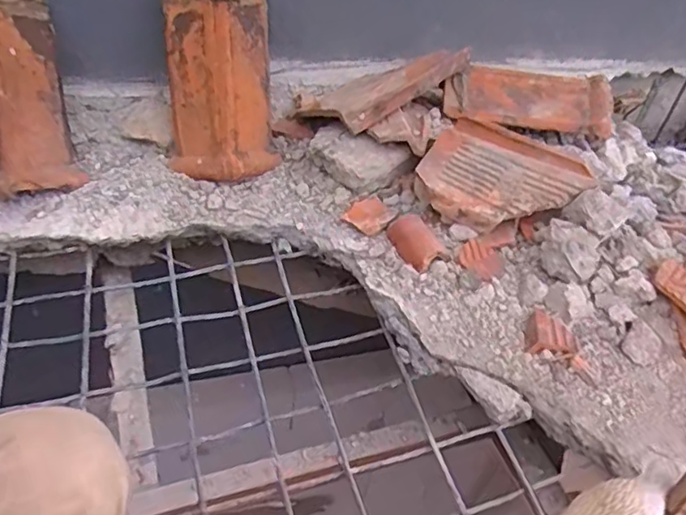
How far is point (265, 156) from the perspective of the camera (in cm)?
105.9

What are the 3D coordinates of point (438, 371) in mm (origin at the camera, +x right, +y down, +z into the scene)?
(134, 161, 846)

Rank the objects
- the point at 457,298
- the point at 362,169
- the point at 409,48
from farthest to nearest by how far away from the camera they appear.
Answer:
the point at 409,48, the point at 362,169, the point at 457,298

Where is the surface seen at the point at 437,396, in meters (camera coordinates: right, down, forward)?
(0.162, 0.237, 1.030)

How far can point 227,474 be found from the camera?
90.7cm

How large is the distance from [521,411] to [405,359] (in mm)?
174

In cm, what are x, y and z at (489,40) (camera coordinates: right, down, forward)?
(31.2, -46.3, 127.4)

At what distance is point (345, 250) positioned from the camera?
96.8 centimetres

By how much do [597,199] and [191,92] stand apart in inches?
26.00

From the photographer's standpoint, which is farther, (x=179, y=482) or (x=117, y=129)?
(x=117, y=129)

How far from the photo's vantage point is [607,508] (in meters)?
0.344

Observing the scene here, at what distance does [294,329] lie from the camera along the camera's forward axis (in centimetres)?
90.5

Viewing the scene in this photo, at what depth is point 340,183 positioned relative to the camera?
3.351 ft

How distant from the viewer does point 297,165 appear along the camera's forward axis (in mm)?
1077

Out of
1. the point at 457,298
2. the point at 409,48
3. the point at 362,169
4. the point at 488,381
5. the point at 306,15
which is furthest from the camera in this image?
the point at 409,48

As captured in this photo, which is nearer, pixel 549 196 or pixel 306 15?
pixel 549 196

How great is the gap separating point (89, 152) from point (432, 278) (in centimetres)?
61.8

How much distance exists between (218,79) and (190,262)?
356mm

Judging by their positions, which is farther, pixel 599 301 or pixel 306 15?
pixel 306 15

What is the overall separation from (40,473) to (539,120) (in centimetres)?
103.3

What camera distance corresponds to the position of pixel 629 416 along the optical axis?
0.773 metres

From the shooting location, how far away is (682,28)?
4.391 ft

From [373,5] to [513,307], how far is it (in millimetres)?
631
